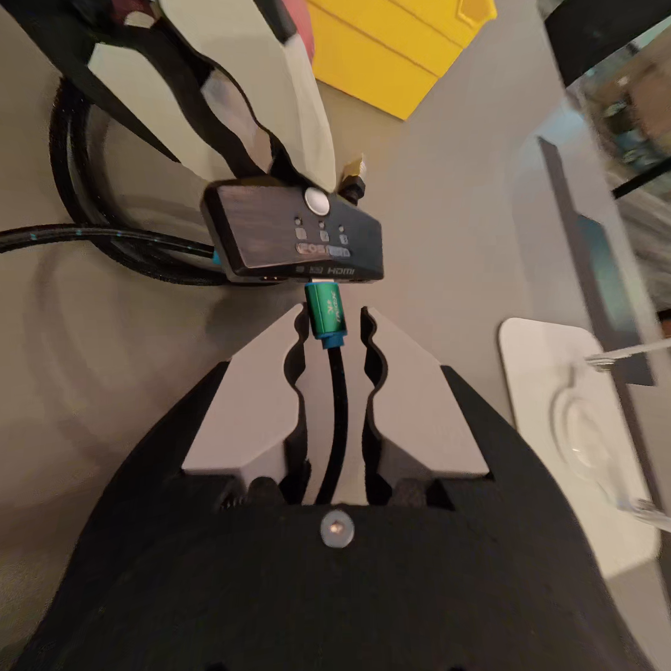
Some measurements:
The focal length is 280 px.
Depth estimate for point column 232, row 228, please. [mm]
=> Approximately 110 millimetres
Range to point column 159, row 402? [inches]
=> Approximately 6.0 inches
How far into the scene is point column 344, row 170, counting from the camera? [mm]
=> Approximately 250 millimetres
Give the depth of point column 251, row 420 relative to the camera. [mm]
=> Approximately 74 millimetres
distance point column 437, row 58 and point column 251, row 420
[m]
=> Approximately 0.343 metres
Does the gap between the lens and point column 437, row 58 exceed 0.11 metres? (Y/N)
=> Y
